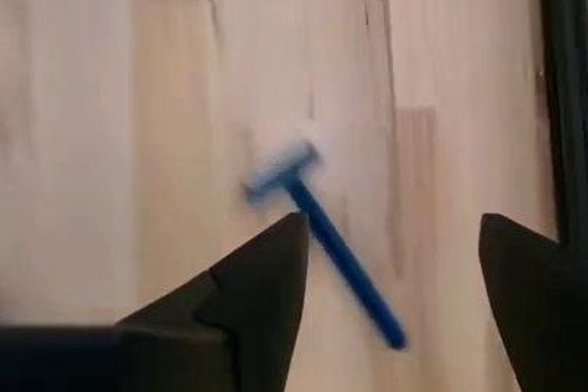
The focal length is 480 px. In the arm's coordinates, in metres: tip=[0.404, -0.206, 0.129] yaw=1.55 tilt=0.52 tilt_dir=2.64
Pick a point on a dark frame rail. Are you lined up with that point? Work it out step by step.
Dark frame rail: at (569, 75)
Where the gripper would land: (299, 212)
Offset right in the picture ≈ 0.153 m
Offset up in the picture ≈ 0.077 m
Picture right, in the arm's axes = (cos(yaw), sin(yaw)) = (cos(1.55), sin(1.55)) = (0.021, 1.000)
Picture up, in the arm's axes = (-sin(yaw), cos(yaw)) = (-1.000, 0.021)
Move = offset right * picture right + offset up * picture up = 0.153 * (0.021, 1.000) + 0.077 * (-1.000, 0.021) = (-0.074, 0.155) m
Goal = tip + move = (0.404, -0.206) + (-0.074, 0.155) = (0.330, -0.051) m
Length of the move = sqrt((-0.074)^2 + 0.155^2) = 0.172 m
Lined up (within 0.02 m)? 0.172 >= 0.02, so no
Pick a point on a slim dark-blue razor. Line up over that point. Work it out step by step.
Slim dark-blue razor: at (326, 244)
Where the gripper would land: (299, 212)
Offset right in the picture ≈ 0.014 m
Offset up in the picture ≈ -0.017 m
Picture right, in the arm's axes = (cos(yaw), sin(yaw)) = (cos(1.55), sin(1.55)) = (0.021, 1.000)
Picture up, in the arm's axes = (-sin(yaw), cos(yaw)) = (-1.000, 0.021)
Move = offset right * picture right + offset up * picture up = 0.014 * (0.021, 1.000) + (-0.017) * (-1.000, 0.021) = (0.017, 0.014) m
Goal = tip + move = (0.404, -0.206) + (0.017, 0.014) = (0.421, -0.192) m
Length of the move = sqrt(0.017^2 + 0.014^2) = 0.022 m
Lined up before the move (within 0.02 m)? 0.022 >= 0.02, so no
